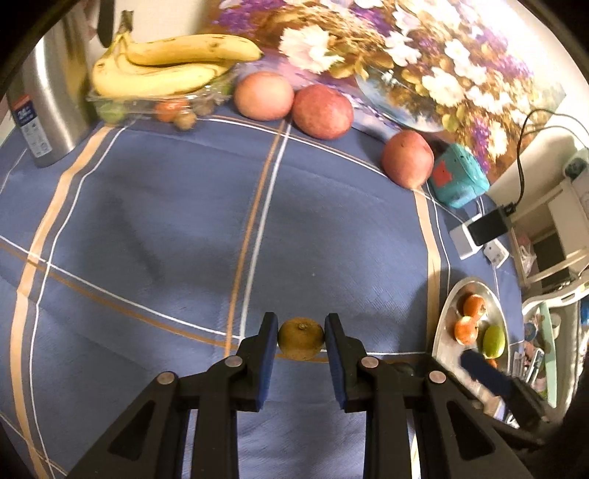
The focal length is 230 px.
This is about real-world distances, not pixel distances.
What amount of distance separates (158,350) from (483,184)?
44.9 centimetres

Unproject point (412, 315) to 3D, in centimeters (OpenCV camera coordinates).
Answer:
(12.1, 5.9, 21.2)

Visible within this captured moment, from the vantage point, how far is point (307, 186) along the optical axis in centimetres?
22.4

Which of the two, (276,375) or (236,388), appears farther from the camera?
(276,375)

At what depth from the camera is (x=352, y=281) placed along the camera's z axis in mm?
202

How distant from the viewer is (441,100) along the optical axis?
0.750ft

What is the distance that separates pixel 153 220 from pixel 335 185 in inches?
7.38

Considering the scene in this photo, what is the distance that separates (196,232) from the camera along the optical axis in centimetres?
17.3

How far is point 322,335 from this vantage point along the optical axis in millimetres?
120

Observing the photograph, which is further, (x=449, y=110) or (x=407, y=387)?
(x=449, y=110)

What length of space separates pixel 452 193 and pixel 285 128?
0.891ft

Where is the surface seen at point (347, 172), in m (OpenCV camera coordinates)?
(0.059, -0.103, 0.252)

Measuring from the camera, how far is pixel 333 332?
10.2 cm

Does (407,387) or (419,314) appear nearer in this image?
(407,387)

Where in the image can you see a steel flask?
(47, 92)

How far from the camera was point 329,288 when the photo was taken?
0.634ft

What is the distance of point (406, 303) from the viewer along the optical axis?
0.214m

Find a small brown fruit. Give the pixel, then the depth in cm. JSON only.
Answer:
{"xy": [300, 339], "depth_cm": 11.3}

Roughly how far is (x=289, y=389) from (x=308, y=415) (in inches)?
1.12

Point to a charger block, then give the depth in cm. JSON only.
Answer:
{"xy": [486, 230], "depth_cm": 24.2}

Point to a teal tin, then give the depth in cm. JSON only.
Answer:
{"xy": [458, 179], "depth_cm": 26.5}
